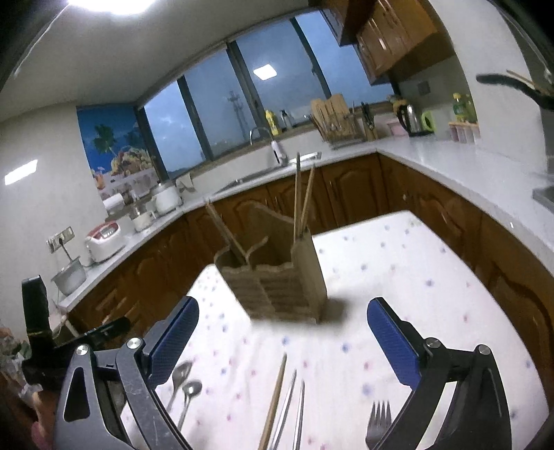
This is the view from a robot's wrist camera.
### What's the distance to point <383, 256> from the camera position?
A. 2.3 m B. 0.4 m C. 1.3 m D. 0.7 m
B

### What depth does the camera see point <315, 175> at?
A. 0.6 m B. 1.2 m C. 2.4 m
B

### Distance from camera: which is greater, point <316, 156> or point <400, 221>?
A. point <400, 221> B. point <316, 156>
B

### How far does point <297, 69> lie from the point of view of this shot?
A. 1.5 m B. 0.7 m
A

### If I'm looking through this camera, how far away is point <303, 227>? [metres] No need to be exact.
0.3 m

